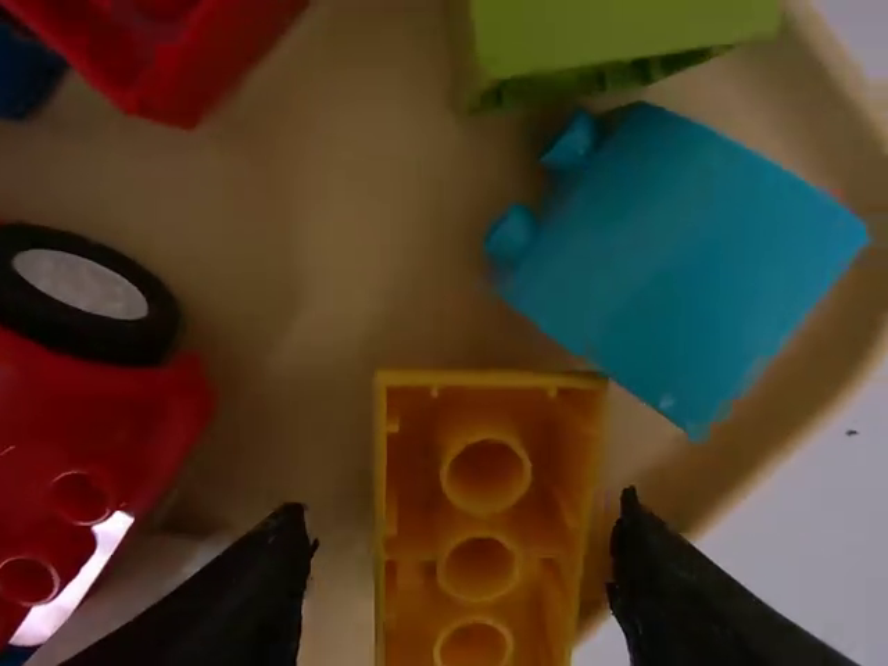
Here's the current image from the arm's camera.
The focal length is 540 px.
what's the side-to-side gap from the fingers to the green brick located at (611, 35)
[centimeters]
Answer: 1.6 cm to the right
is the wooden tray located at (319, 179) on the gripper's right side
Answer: no
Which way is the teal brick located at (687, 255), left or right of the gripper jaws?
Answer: right
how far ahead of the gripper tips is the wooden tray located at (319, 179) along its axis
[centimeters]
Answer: 1.9 cm
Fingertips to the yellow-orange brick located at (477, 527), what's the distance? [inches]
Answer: 0.6 in
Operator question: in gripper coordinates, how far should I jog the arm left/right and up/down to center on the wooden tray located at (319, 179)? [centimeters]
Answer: 2.2 cm to the left; 5.7 cm up
